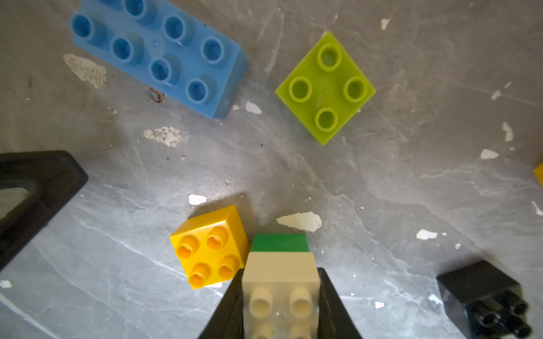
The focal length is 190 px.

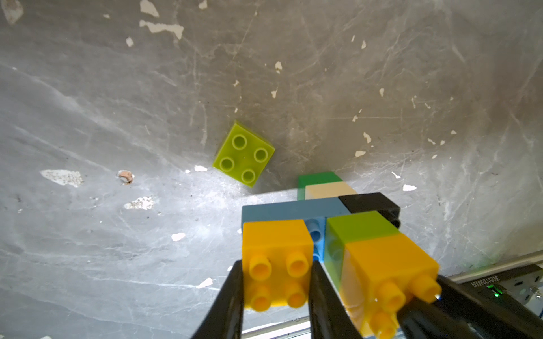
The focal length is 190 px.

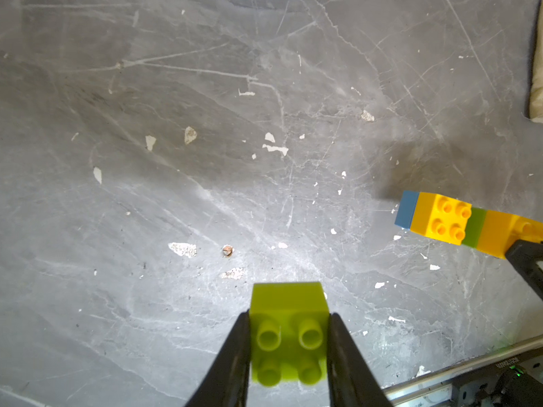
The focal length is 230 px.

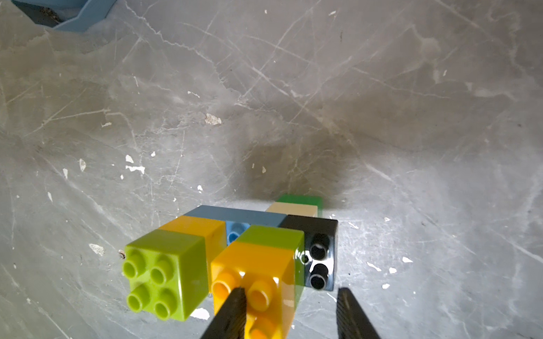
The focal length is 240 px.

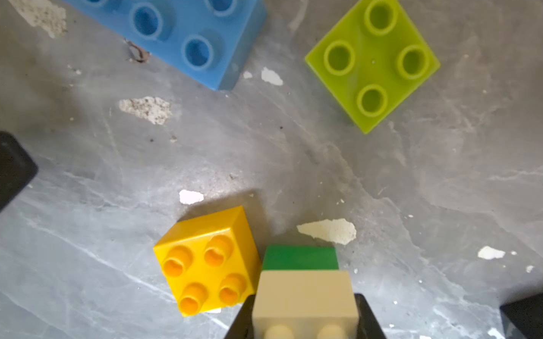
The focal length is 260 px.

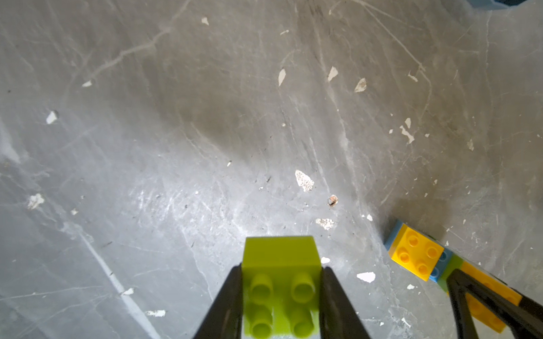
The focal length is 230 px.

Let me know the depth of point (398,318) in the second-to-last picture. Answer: About 12.7cm.
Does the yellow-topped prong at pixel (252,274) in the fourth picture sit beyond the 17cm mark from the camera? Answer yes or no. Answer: No.
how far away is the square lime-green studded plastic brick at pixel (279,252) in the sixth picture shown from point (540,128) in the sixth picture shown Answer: About 40.7cm.
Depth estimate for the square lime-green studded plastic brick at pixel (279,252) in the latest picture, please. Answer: About 9.4cm.
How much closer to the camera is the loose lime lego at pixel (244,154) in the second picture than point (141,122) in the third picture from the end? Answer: 10.1cm.
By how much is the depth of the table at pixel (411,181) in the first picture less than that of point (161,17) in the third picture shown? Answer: 6.1cm.
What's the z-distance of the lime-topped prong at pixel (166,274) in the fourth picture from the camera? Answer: About 10.6cm.
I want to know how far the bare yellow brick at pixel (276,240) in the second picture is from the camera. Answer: About 8.6cm.
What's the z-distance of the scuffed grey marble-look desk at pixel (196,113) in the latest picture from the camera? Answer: About 15.3cm.
